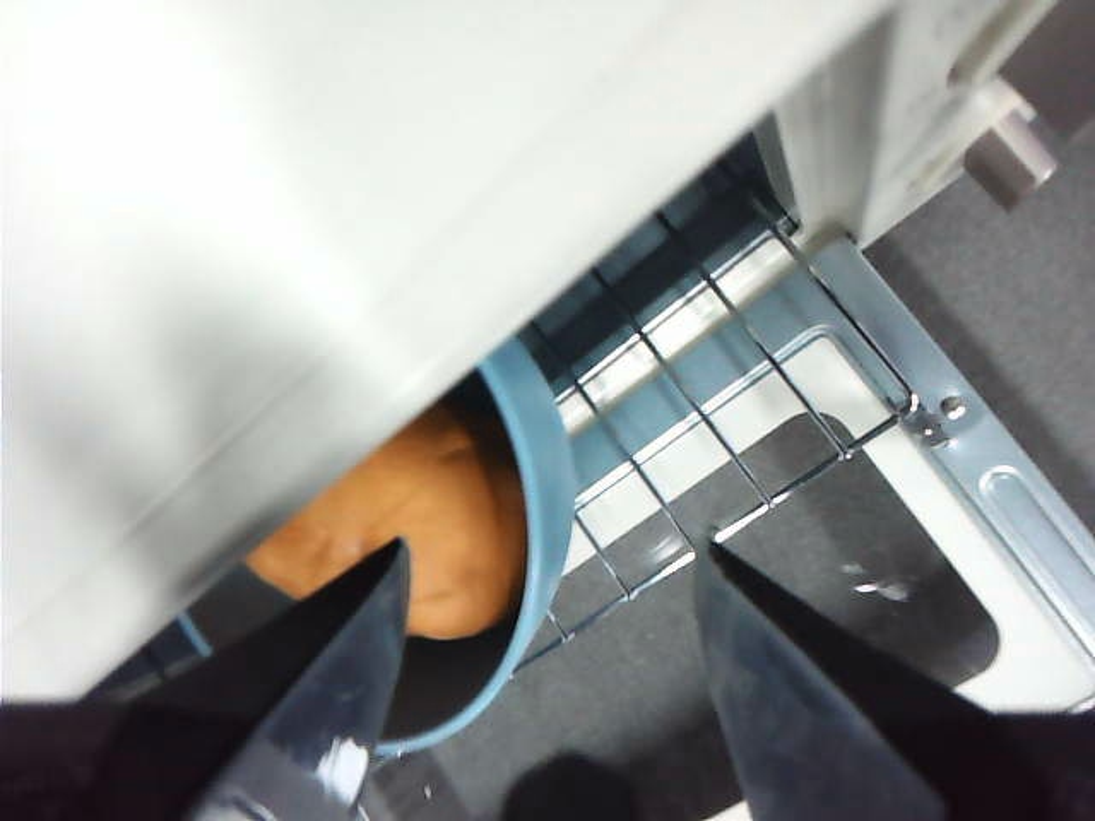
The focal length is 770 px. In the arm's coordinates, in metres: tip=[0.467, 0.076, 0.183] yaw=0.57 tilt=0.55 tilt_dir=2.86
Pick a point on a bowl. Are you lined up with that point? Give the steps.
Bowl: pixel (543, 498)
Spot straight below the gripper: (714, 498)
Error right in the picture ≈ -0.010 m
Error up in the picture ≈ 0.009 m
Picture right, in the arm's axes = (cos(yaw), sin(yaw)) = (cos(0.57), sin(0.57)) = (0.842, 0.540)
Picture up, in the arm's axes = (-sin(yaw), cos(yaw)) = (-0.540, 0.842)
Move = error right * picture right + error up * picture up = -0.010 * (0.842, 0.540) + 0.009 * (-0.540, 0.842) = (-0.013, 0.002) m
New position = tip + move = (0.467, 0.076) + (-0.013, 0.002) = (0.454, 0.078) m
Length of the move = sqrt((-0.013)^2 + 0.002^2) = 0.013 m
Lined up (within 0.02 m)? 0.013 < 0.02, so yes
